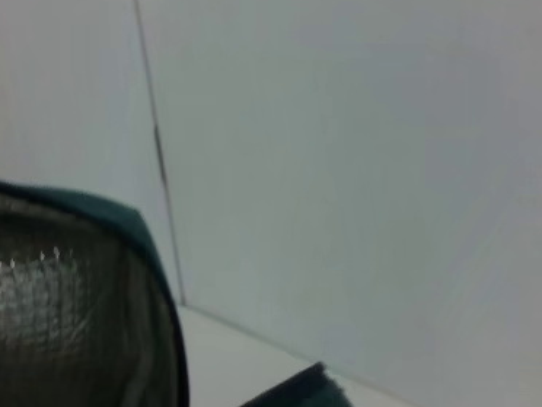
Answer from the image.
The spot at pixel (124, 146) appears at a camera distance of 655 millimetres.
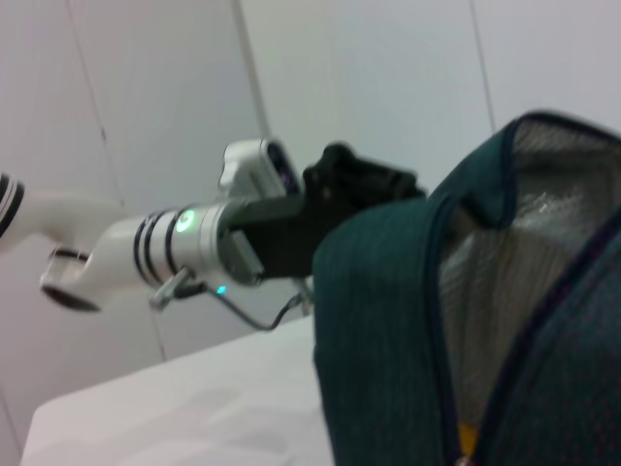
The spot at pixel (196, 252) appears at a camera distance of 354 millimetres.
